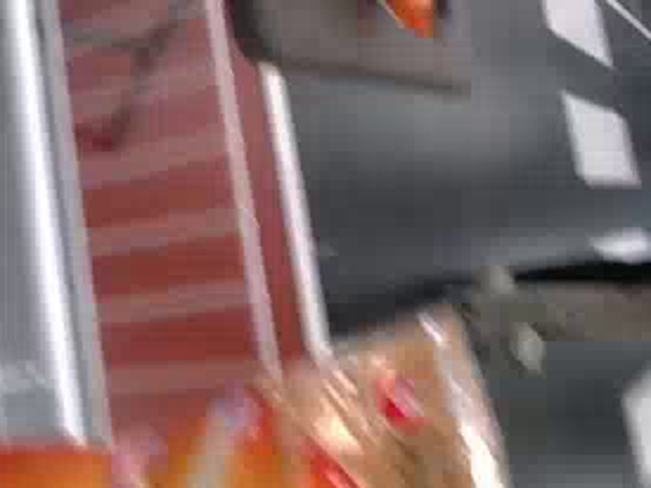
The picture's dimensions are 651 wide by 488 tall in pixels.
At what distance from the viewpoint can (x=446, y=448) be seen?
0.891 ft

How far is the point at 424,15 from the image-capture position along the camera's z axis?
1249mm

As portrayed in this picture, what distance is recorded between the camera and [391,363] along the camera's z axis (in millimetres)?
275

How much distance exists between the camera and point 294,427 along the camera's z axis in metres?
0.27

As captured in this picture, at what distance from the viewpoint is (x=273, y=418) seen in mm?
270

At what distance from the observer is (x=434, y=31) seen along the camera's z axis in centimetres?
133.3
